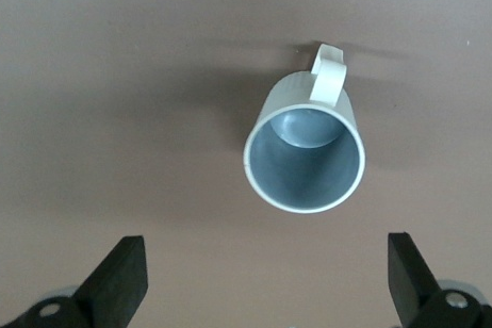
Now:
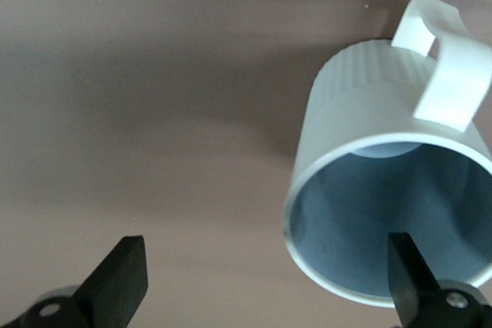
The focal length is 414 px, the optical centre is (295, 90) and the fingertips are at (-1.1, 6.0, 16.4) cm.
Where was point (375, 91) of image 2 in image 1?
[295, 92]
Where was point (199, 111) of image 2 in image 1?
[193, 120]
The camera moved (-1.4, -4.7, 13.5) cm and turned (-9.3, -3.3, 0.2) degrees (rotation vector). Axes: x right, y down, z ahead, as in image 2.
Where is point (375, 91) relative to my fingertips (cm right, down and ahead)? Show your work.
Match in image 1: (295, 92)
Lens distortion: small
With the camera's turn undone = (295, 92) rotated by (9.3, 3.3, -0.2) degrees = (319, 24)
Parallax in y = 24 - 91 = -67 px
Pixels from centre = 24 - 90 = -66 px
Depth = (focal length × move down - pixels from centre × move ahead) / parallax = (414 × (-4.7) - (-66) × 13.5) / (-67) = (-1945.8 - (-891)) / (-67) = -1054.8 / (-67) = 15.7 cm
Right of the camera = (x - centre x) × depth / focal length = (375 - 295) × 15.7 / 414 = 3.0 cm
Down from the camera = (y - centre y) × depth / focal length = (91 - 90) × 15.7 / 414 = 0.0 cm
Offset = (right, down, depth) - fingertips = (3.0, 0.0, 15.7) - (-1.1, 6.0, 16.4) = (4.1, -6.0, -0.7) cm
Between the fingers? no
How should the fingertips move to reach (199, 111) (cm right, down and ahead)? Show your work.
Match in image 1: (193, 120)
Lens distortion: small
With the camera's turn undone = (193, 120) rotated by (9.3, 3.3, -0.2) degrees = (218, 53)
Parallax in y = 53 - 111 = -58 px
Pixels from centre = 53 - 90 = -37 px
Depth = (focal length × move down - pixels from centre × move ahead) / parallax = (414 × (-4.7) - (-37) × 13.5) / (-58) = (-1945.8 - (-499.5)) / (-58) = -1446.3 / (-58) = 24.9 cm
Right of the camera = (x - centre x) × depth / focal length = (199 - 295) × 24.9 / 414 = -5.8 cm
Down from the camera = (y - centre y) × depth / focal length = (111 - 90) × 24.9 / 414 = 1.3 cm
Offset = (right, down, depth) - fingertips = (-5.8, 1.3, 24.9) - (-1.1, 6.0, 16.4) = (-4.7, -4.7, 8.5) cm
Between the fingers? no
